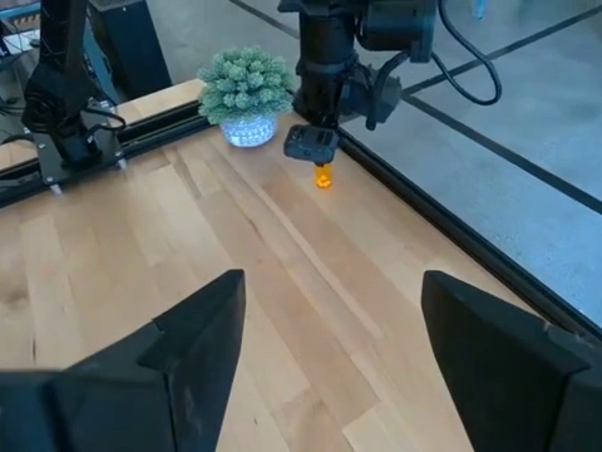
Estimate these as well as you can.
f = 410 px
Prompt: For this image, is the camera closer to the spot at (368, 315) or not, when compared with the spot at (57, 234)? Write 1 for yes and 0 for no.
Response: 1

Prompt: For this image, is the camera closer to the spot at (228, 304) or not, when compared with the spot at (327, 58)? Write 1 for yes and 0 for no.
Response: 1

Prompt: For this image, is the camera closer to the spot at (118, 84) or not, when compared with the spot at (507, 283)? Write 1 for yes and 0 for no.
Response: 0

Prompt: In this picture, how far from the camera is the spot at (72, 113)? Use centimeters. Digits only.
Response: 58.3

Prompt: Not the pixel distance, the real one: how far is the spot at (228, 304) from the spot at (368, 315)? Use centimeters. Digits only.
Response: 37.4

